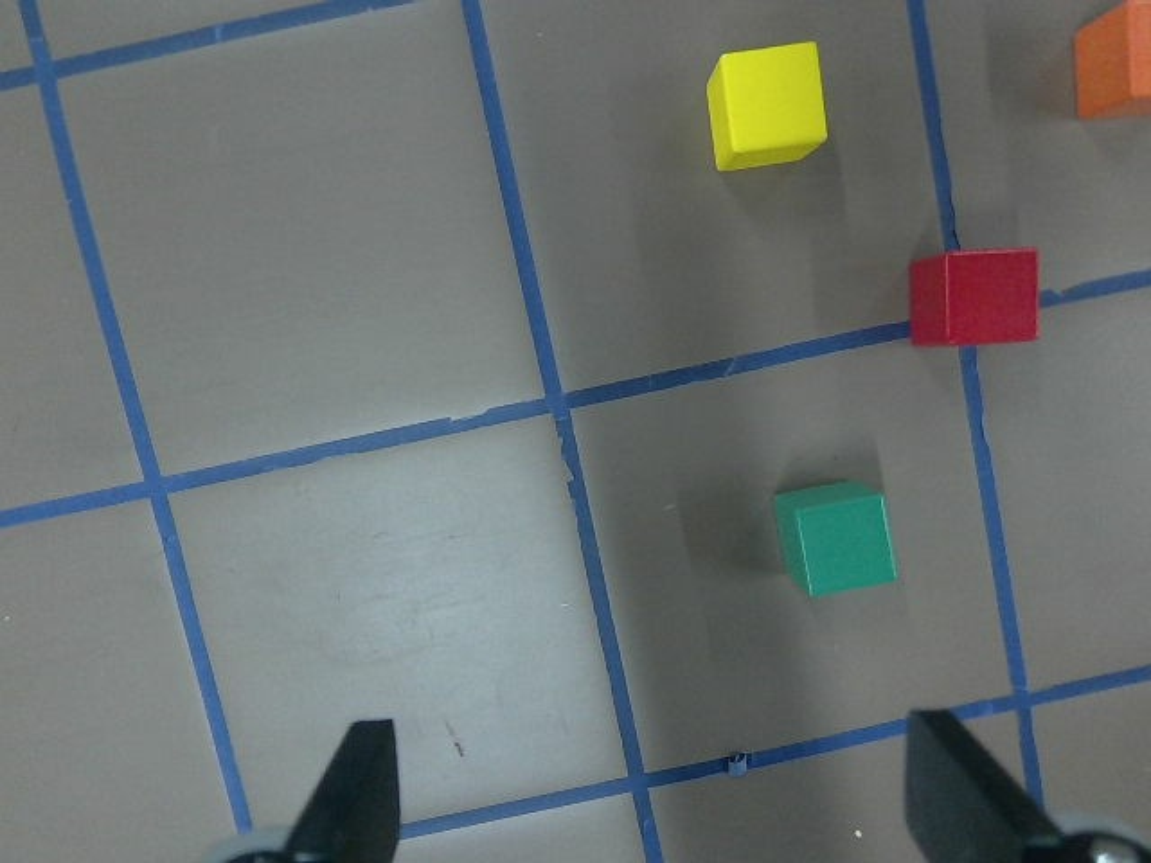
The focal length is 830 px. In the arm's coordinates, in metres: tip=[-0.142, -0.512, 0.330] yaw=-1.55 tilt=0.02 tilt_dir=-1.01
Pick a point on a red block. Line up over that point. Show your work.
Red block: pixel (973, 297)
Where the gripper would land: (593, 476)
Gap right in the image ≈ 0.200 m
Gap up in the image ≈ 0.101 m
Image right, in the arm's axes = (cos(yaw), sin(yaw)) = (cos(-1.55), sin(-1.55)) = (0.021, -1.000)
Image up, in the arm's axes = (-sin(yaw), cos(yaw)) = (1.000, 0.021)
Move = gap right × image right + gap up × image up = 0.200 × (0.021, -1.000) + 0.101 × (1.000, 0.021) = (0.105, -0.198) m
Target = tip + move = (-0.142, -0.512) + (0.105, -0.198) = (-0.037, -0.710) m
Distance to move = √(0.105² + (-0.198)²) = 0.224 m
Lined up to begin with (within 0.02 m)? 0.224 ≥ 0.02, so no
